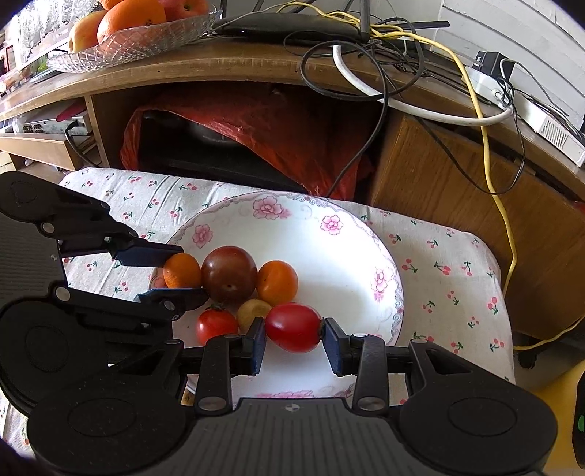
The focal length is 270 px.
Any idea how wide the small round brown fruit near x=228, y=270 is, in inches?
1.5 inches

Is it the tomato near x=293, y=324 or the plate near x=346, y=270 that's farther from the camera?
the plate

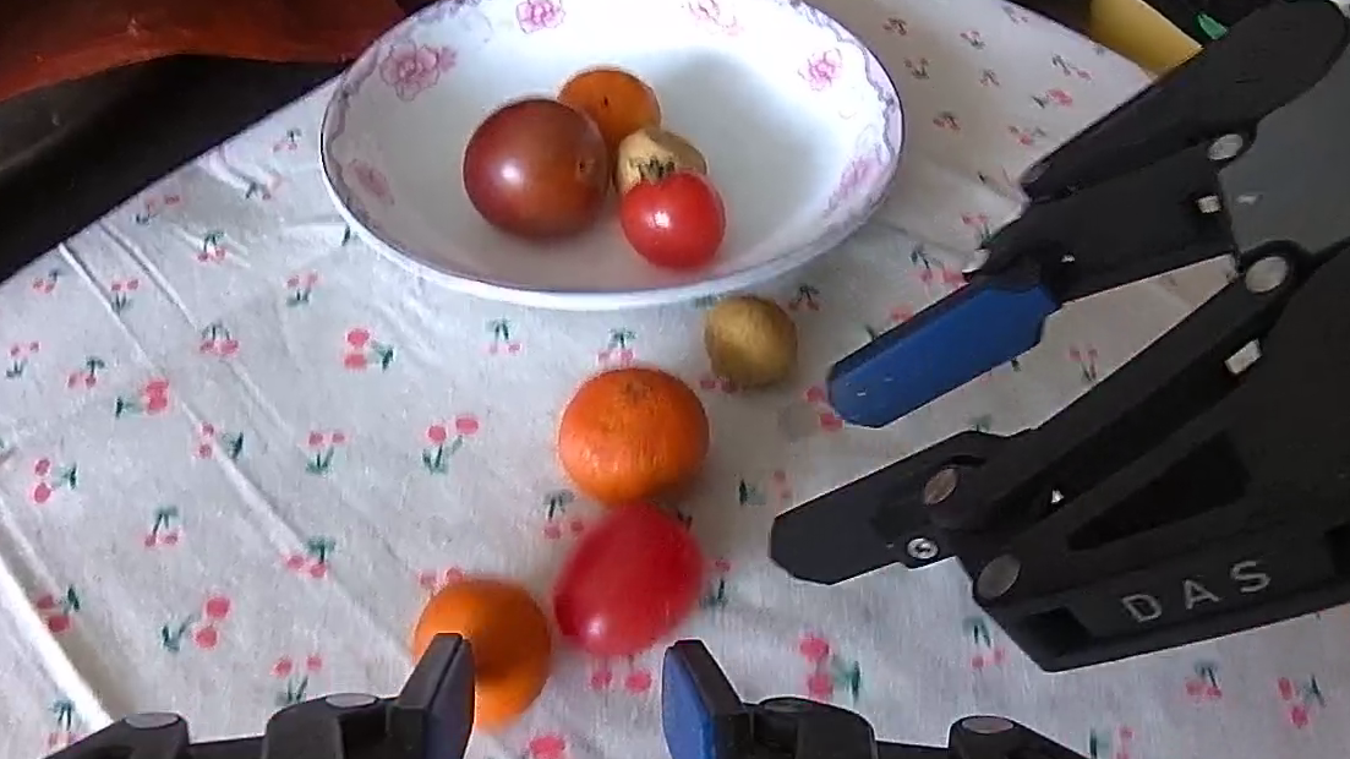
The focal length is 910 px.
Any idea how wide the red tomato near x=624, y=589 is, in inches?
1.0 inches

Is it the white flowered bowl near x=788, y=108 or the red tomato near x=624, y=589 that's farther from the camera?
the white flowered bowl

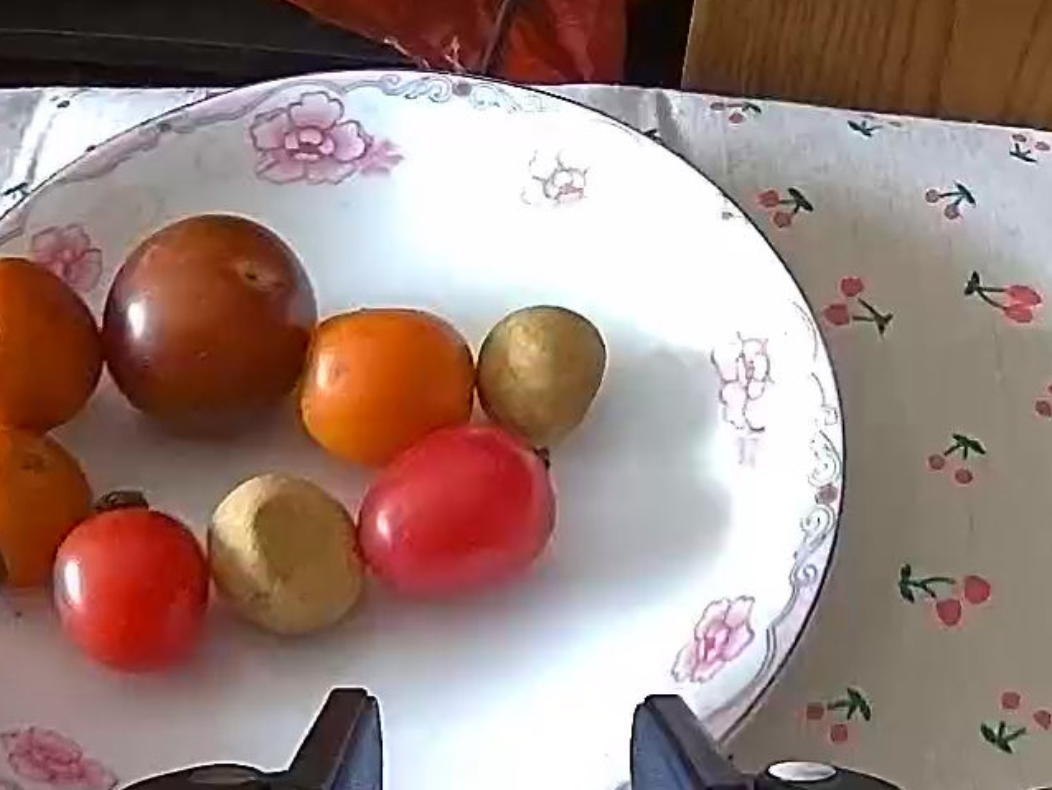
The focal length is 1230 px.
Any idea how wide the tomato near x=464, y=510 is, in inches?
1.3 inches

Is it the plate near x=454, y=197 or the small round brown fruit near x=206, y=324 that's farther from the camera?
the plate

